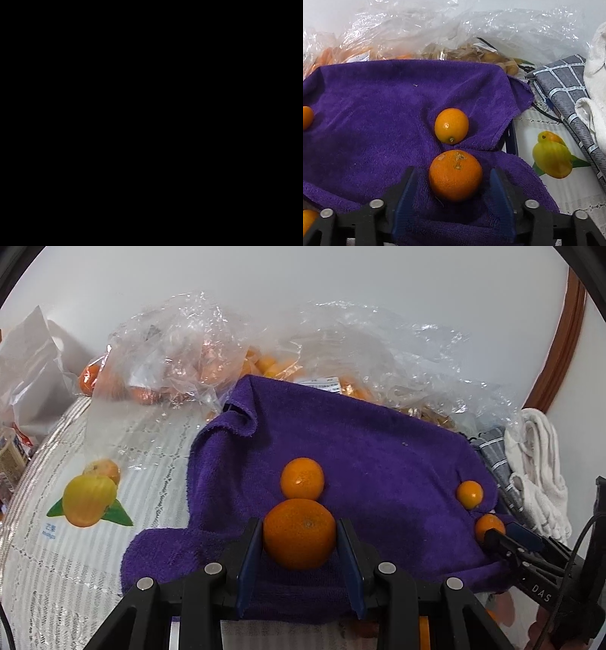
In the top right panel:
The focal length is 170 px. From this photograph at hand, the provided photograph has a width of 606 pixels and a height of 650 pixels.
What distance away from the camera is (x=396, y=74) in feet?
0.793

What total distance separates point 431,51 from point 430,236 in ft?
0.779

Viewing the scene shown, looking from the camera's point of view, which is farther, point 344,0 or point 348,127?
point 344,0

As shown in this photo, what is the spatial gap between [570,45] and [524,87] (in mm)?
117

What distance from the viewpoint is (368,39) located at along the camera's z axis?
10.13 inches

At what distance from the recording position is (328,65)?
250mm

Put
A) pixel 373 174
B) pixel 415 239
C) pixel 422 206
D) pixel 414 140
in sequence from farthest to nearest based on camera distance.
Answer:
pixel 414 140, pixel 373 174, pixel 422 206, pixel 415 239

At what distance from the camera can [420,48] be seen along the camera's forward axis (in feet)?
0.803

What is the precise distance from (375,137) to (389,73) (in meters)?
0.113

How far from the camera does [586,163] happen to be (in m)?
0.154

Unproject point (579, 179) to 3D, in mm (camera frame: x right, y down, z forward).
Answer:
(131, 59, 141)

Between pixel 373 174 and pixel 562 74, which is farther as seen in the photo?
pixel 562 74

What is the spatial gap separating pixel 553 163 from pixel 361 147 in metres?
0.201

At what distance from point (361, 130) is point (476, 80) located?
15.3 centimetres

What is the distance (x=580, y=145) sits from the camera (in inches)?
6.31

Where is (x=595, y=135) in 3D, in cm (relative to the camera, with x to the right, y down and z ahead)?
(15.0, 1.2, 14.2)

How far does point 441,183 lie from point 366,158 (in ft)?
0.288

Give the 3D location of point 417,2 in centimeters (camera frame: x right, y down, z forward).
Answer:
(-6.3, -20.7, 24.4)

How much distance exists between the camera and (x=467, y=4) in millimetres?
226

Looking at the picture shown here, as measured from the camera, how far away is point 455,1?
0.227m

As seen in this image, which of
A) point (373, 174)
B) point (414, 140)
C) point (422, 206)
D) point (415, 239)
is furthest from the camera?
point (414, 140)

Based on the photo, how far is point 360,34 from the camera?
25.4 centimetres
